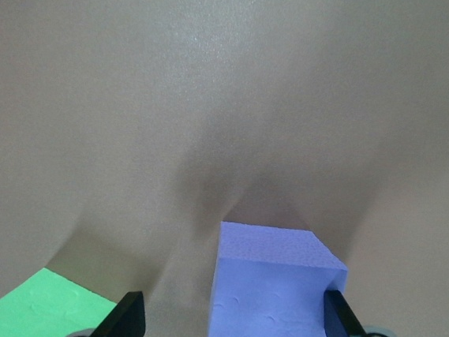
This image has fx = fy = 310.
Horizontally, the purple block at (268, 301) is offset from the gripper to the right.
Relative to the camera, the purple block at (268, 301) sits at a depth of 14 centimeters.
